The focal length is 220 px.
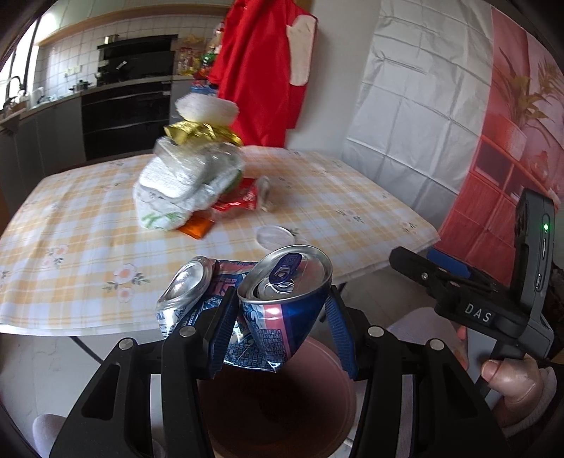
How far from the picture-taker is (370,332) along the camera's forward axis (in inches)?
2.87

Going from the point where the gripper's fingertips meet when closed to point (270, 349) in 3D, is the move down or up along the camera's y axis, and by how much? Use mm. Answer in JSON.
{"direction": "down", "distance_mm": 30}

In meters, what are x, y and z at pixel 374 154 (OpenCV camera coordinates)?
(0.420, -0.356, 0.860)

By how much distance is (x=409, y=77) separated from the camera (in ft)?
1.972

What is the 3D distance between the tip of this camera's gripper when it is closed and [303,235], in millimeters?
276

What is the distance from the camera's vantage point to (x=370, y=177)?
0.918m

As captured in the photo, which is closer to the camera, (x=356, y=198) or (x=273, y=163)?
(x=356, y=198)

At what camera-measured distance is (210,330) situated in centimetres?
7.6

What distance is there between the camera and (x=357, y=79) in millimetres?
711

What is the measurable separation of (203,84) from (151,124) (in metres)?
0.769

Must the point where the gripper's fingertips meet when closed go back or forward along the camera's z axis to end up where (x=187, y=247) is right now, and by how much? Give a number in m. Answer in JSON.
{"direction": "forward", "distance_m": 0.190}

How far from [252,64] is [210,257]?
0.623 meters

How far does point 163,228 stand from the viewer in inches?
12.10

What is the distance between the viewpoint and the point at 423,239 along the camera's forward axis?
1.590 feet

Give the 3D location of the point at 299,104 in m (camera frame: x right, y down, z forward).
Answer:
(0.067, -0.457, 0.668)

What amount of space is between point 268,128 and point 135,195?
0.537 m

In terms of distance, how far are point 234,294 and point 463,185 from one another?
100.3 centimetres

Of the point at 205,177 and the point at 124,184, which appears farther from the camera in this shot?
the point at 124,184

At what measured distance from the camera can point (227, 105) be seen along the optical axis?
33.8 cm

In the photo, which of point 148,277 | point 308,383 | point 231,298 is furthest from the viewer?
point 308,383

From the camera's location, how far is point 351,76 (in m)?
0.693

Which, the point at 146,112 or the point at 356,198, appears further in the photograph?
the point at 146,112

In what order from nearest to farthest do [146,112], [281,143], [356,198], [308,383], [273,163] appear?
[308,383] → [356,198] → [273,163] → [281,143] → [146,112]

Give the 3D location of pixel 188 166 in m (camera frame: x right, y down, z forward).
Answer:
(-0.136, -0.101, 0.291)

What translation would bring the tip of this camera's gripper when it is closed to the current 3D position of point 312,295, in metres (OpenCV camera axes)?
(0.016, -0.004, -0.026)

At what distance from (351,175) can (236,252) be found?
56.3cm

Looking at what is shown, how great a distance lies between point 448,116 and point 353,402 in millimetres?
998
